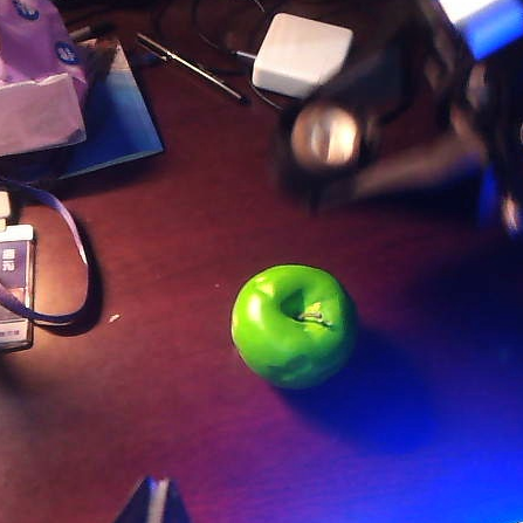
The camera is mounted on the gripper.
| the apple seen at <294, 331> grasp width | 7.6 cm |
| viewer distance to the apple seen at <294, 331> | 31.0 cm |
